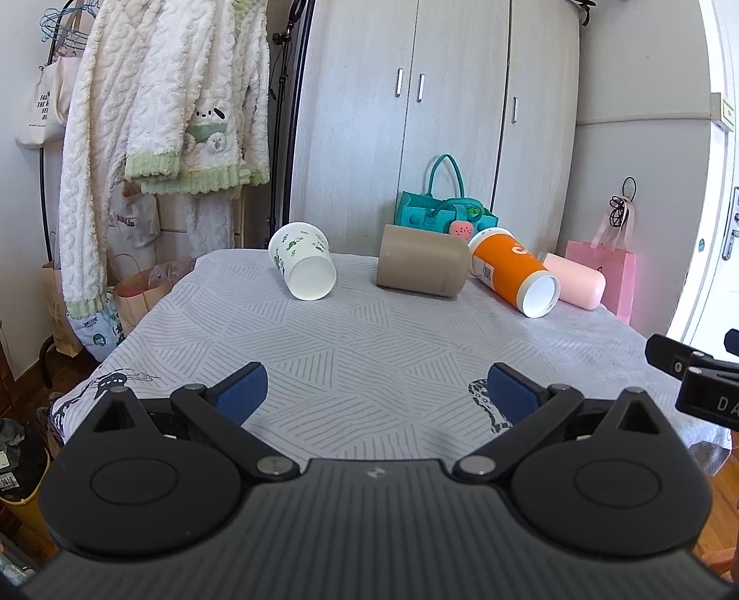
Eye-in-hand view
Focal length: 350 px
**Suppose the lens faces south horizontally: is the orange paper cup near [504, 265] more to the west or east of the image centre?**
west

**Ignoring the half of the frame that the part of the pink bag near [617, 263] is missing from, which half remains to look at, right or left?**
right

